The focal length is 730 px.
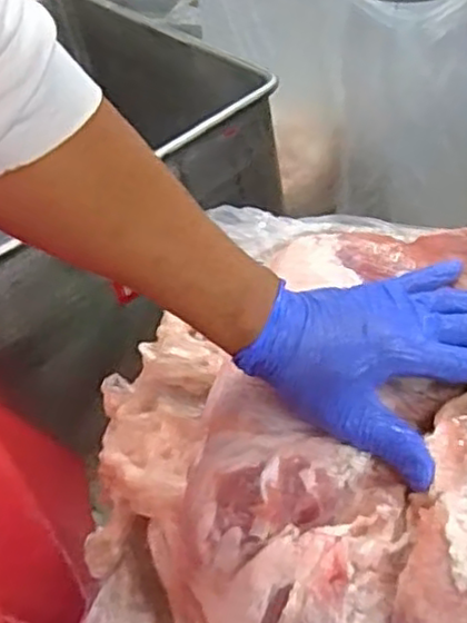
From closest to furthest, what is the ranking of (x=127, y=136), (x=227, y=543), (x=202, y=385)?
(x=127, y=136), (x=227, y=543), (x=202, y=385)

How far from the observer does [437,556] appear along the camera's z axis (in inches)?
15.56

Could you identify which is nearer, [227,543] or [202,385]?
[227,543]

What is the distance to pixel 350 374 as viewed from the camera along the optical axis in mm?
440

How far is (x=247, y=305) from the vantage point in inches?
17.14

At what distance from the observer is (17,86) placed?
327 mm

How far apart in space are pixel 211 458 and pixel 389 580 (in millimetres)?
131

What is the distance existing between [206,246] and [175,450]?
0.777 feet

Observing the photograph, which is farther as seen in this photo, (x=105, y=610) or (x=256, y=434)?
(x=105, y=610)

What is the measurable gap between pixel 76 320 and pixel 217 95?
496mm

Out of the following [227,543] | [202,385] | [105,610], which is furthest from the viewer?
[202,385]

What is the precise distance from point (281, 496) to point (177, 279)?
14.4cm

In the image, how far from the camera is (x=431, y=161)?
57.91 inches

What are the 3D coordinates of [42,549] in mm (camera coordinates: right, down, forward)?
(-137, 173, 607)

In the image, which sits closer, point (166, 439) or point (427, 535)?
point (427, 535)

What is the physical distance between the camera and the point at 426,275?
0.499 meters

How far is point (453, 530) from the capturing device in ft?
1.317

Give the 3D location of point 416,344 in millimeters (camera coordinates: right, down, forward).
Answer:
(114, 19, 442)

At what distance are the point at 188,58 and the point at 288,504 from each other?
1.092 meters

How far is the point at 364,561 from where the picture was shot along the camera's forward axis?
0.412 m

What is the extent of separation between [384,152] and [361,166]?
7.8 centimetres

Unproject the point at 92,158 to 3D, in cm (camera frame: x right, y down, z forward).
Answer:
(-6.8, -7.8, 37.2)

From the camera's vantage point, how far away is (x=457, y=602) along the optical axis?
38.9cm
